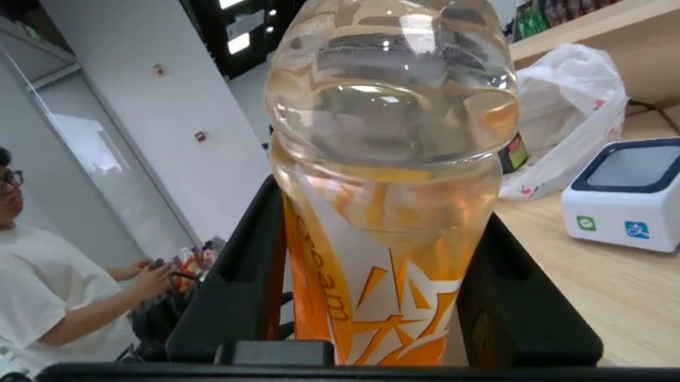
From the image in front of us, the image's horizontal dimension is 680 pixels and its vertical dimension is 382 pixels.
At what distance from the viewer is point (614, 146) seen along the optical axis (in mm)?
346

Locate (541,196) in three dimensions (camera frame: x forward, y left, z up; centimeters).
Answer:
(46.8, -26.8, -0.5)

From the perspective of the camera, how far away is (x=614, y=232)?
301mm

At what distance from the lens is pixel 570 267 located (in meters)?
0.334

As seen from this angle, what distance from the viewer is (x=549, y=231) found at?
394mm

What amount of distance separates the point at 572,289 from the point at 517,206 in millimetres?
180

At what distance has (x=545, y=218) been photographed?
0.421m

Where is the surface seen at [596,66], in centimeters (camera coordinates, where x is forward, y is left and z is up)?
(43.8, -32.1, 16.0)

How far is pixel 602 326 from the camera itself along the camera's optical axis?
270 millimetres

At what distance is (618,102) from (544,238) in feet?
0.629

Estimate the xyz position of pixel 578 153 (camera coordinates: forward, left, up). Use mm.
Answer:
(440, -300, 50)

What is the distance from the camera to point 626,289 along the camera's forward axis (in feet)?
0.933

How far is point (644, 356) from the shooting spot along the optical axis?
0.237m

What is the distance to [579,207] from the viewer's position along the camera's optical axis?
32.3 centimetres
